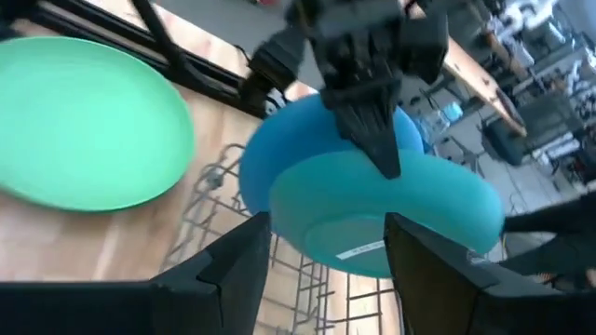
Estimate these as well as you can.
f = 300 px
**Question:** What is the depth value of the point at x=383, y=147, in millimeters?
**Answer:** The camera is 239 millimeters from the point at x=383, y=147.

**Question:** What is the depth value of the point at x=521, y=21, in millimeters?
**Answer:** The camera is 2634 millimeters from the point at x=521, y=21.

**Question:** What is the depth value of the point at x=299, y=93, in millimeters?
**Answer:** The camera is 755 millimeters from the point at x=299, y=93.

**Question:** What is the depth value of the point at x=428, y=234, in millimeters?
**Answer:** The camera is 84 millimeters from the point at x=428, y=234.

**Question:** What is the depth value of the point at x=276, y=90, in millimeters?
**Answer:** The camera is 624 millimeters from the point at x=276, y=90.

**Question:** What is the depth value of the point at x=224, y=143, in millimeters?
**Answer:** The camera is 540 millimeters from the point at x=224, y=143.

